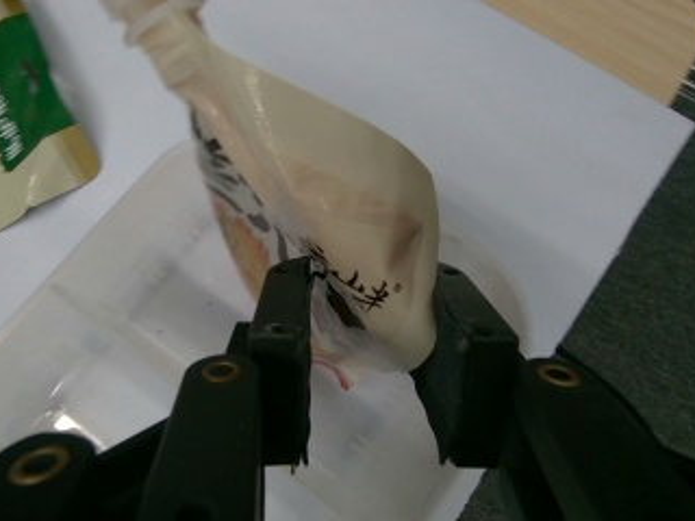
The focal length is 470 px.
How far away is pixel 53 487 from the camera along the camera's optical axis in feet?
0.161

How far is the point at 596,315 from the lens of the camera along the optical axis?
0.994 metres

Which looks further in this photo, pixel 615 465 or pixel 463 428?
pixel 463 428

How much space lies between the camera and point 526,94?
0.260 metres

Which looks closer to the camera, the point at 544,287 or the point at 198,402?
the point at 198,402

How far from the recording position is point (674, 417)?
3.143 ft

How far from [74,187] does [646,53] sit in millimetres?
336

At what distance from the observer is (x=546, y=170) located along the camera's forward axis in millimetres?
251

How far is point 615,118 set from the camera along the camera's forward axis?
0.261m

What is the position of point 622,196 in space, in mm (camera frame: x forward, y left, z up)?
(250, -140, 33)

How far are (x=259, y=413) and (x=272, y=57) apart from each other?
235mm

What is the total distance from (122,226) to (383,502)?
0.160 metres

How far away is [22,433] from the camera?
201 mm

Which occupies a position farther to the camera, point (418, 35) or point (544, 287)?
point (418, 35)

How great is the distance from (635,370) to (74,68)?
3.521 ft

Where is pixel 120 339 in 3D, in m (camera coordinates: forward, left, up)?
(0.213, 0.106, -0.037)

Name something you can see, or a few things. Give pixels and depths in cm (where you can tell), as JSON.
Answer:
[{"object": "open tray", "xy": [116, 357], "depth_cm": 21.2}, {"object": "spouted pouch", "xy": [311, 207]}]

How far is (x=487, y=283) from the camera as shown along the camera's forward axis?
0.233m
